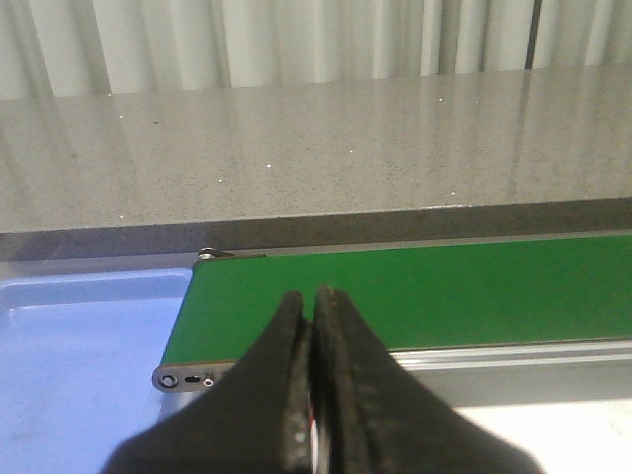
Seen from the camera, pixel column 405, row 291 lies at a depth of 456 millimetres.
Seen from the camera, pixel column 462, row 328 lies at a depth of 410 millimetres.
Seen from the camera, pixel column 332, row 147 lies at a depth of 740 millimetres.
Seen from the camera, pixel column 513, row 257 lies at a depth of 492 millimetres.
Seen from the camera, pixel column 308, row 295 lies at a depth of 461 millimetres.
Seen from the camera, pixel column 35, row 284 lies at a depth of 574 millimetres.
